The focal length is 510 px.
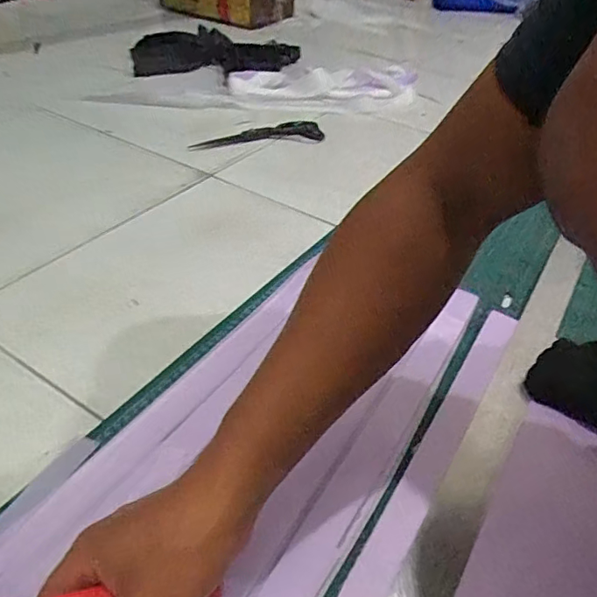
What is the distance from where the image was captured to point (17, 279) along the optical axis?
558 mm

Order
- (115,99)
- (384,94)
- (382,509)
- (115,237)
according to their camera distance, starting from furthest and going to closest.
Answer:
1. (384,94)
2. (115,99)
3. (115,237)
4. (382,509)

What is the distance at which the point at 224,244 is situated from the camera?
662 mm

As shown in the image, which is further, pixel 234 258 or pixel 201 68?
pixel 201 68

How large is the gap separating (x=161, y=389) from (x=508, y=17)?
6.625 feet

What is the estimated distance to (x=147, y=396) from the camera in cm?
45.2

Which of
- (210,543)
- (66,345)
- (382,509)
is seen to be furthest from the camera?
(66,345)

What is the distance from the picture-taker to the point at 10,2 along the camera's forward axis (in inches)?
42.16

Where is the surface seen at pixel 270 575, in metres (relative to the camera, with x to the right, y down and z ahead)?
(-0.018, 0.183, 0.339)

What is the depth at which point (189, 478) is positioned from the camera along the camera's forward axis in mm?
288

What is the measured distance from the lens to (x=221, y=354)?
0.49 metres

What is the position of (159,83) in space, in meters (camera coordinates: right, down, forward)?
(-0.292, -0.452, 1.078)

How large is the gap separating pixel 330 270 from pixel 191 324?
245 mm

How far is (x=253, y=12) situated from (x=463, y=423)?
60.50 inches

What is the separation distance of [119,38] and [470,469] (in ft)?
4.08

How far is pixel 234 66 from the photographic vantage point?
1064 mm

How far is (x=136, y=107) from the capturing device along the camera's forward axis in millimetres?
934

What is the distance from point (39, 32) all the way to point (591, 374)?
140.4 cm

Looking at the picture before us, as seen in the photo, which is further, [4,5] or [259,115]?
[4,5]

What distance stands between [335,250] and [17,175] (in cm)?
70.5

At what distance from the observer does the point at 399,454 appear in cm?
41.7

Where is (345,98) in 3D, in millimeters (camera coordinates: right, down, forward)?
(96, -410, 1052)
